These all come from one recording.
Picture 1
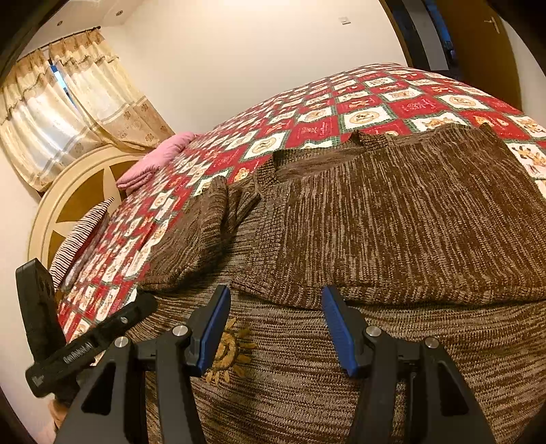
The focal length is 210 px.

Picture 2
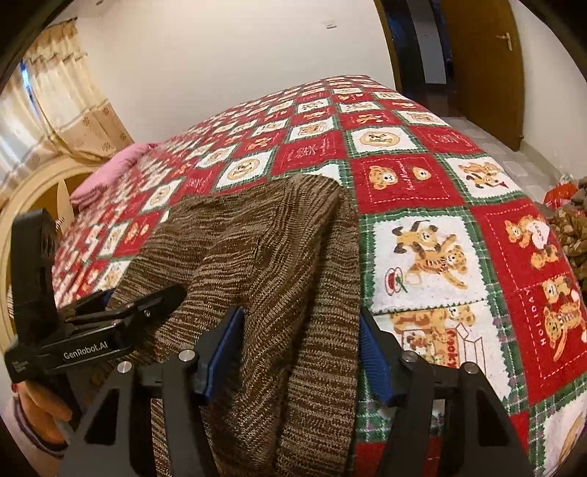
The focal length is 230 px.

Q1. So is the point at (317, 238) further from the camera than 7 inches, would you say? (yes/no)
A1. No

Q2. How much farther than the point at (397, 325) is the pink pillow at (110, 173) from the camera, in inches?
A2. 33.4 inches

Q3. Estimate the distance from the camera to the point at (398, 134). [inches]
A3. 9.8 inches

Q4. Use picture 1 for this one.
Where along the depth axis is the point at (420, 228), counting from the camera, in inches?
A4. 4.2 inches

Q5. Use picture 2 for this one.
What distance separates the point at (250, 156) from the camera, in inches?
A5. 13.2 inches

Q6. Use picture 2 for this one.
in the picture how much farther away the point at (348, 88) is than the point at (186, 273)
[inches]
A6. 14.7 inches

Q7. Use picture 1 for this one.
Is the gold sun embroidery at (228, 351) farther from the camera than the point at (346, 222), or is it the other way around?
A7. The point at (346, 222)

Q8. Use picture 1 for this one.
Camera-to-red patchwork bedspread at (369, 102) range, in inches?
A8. 12.6 inches

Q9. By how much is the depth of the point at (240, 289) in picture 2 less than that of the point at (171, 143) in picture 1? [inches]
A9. 43.3 inches

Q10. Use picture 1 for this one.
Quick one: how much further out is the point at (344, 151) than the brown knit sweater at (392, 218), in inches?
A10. 3.7 inches

